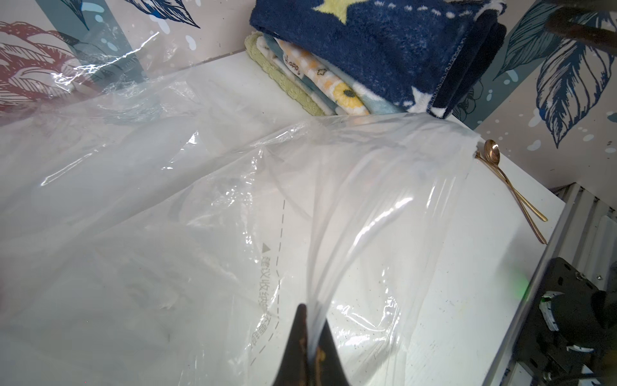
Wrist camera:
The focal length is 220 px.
[request] How much distance separates the camera from point (x=522, y=118)? Tell me briefly.
[reply] Point (x=522, y=118) sits 49.4 cm from the camera.
[request] Estimate how far point (x=74, y=121) lies from point (x=522, y=118) in the physical scene. Tell me briefly.
[reply] Measured point to point, point (x=522, y=118) and point (x=74, y=121) are 88.5 cm apart.
[request] Which is nearer to the camera, would you say: point (x=373, y=100) or point (x=297, y=70)? Tell me briefly.
[reply] From the camera's viewpoint, the closer of point (x=373, y=100) and point (x=297, y=70) is point (x=373, y=100).
